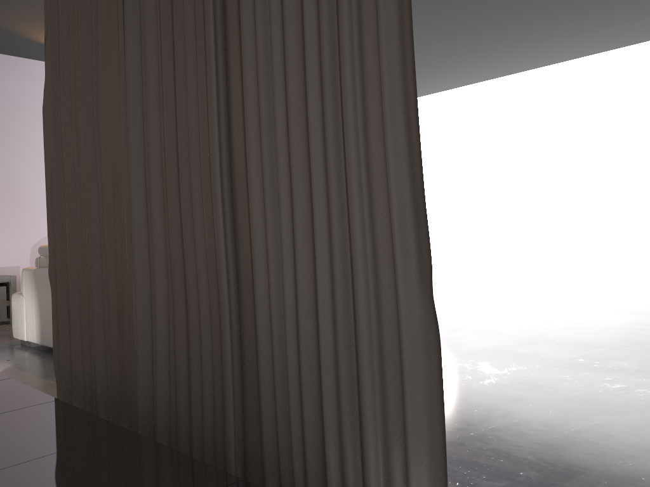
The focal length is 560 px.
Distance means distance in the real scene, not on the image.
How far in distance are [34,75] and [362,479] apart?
262 inches

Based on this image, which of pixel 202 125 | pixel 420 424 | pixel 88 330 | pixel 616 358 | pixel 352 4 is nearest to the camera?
pixel 420 424

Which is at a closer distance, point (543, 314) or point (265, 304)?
point (265, 304)

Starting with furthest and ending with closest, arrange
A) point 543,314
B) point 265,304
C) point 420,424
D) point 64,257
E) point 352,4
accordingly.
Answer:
point 543,314 > point 64,257 > point 265,304 > point 352,4 > point 420,424

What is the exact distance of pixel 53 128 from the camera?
233cm

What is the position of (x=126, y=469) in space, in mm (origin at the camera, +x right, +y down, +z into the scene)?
(-466, 595, 1317)

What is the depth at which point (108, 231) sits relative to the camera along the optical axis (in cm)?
200

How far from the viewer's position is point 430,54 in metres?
6.99

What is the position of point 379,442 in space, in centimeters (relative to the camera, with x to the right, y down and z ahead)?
(11, 47, 117)

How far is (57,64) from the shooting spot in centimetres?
234

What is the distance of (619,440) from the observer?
212 centimetres

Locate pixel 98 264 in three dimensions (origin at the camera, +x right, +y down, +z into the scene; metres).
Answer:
(-0.84, 0.18, 2.08)

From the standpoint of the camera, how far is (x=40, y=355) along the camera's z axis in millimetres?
4341

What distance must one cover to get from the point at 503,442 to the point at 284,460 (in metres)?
1.13

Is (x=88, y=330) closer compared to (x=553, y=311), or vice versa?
(x=88, y=330)

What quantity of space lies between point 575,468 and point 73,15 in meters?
2.47

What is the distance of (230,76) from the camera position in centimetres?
152

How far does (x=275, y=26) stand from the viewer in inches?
53.3

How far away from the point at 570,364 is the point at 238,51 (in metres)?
2.76

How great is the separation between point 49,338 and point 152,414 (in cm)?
291

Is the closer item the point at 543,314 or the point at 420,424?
the point at 420,424

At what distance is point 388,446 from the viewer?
1154mm

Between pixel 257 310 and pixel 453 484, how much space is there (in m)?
0.95
